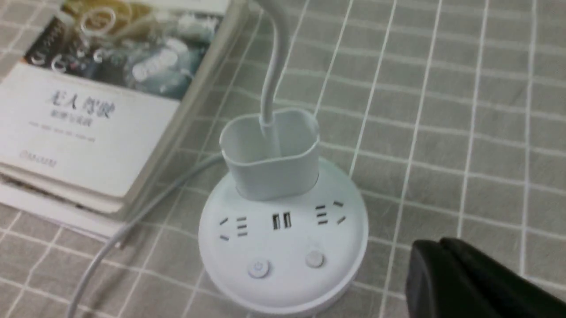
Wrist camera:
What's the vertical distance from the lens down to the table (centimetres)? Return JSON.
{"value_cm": 32.4}
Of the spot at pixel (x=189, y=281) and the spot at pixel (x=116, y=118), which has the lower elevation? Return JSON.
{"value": "spot at pixel (x=189, y=281)"}
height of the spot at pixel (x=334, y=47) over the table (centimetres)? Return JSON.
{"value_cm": 0.0}
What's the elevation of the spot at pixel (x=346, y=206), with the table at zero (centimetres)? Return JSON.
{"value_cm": 2.7}
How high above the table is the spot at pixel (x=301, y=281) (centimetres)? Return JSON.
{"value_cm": 2.9}
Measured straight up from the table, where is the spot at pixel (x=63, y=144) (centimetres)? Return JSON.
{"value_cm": 3.4}
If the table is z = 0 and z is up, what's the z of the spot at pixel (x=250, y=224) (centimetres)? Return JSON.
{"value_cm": 2.7}
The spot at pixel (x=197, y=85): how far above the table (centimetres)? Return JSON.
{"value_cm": 2.2}
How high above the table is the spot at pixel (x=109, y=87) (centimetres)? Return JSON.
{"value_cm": 3.4}
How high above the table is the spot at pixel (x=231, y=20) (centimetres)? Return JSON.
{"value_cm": 2.9}
